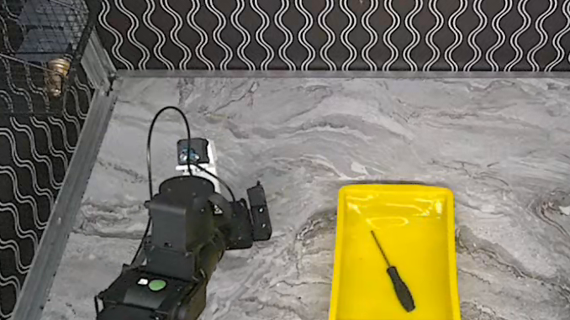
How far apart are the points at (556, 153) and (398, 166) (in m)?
0.280
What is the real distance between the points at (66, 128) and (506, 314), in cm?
83.0
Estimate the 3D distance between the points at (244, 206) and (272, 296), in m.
0.245
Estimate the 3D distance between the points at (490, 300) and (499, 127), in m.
0.345
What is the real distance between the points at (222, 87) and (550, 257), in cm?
67.4
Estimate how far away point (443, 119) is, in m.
1.166
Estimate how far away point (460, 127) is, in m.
1.152
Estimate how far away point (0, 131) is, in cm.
93.2
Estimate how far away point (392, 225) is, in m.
1.029
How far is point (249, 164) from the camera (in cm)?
109.6
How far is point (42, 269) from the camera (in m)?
1.025
